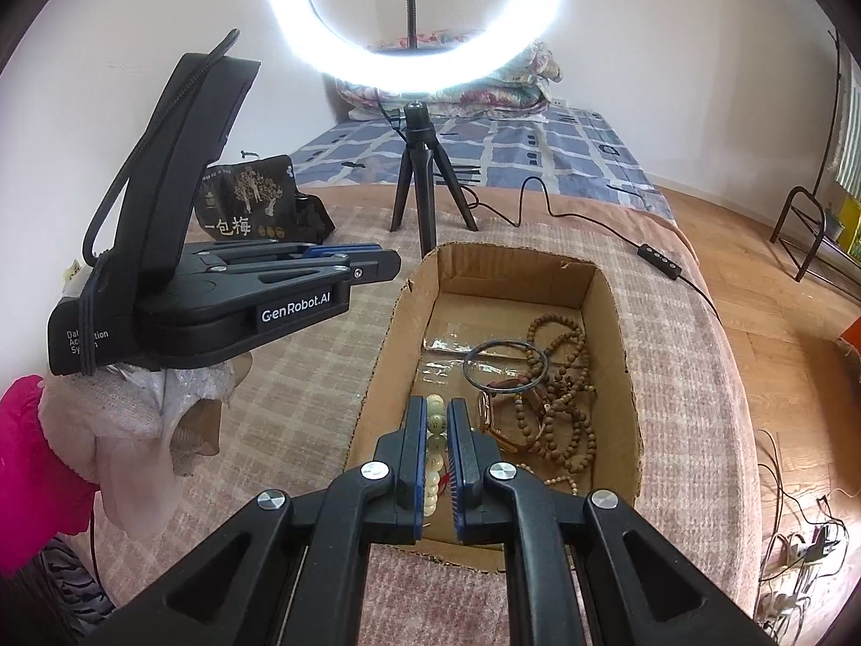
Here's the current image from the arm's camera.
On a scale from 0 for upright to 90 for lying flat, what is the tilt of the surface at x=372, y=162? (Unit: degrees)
Around 90°
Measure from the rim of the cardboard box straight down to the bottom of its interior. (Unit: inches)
Around 2.1 inches
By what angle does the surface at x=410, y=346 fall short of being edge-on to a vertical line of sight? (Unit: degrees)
Around 11°
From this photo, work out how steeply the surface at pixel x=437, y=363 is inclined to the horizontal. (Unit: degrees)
Around 4°
